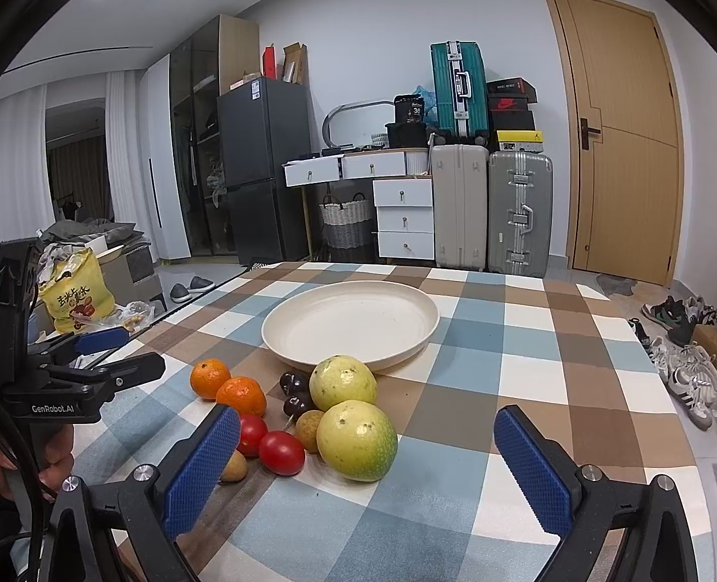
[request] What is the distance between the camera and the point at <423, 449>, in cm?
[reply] Somewhere near 18.9 cm.
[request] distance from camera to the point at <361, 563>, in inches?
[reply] 4.5 in.
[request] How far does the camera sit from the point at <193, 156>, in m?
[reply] 2.394 m or so.
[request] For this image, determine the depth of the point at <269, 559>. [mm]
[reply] That's 116 mm.
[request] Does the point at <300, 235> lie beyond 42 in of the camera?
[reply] yep
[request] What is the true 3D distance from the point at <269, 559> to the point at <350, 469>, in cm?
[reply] Approximately 7.5 cm.
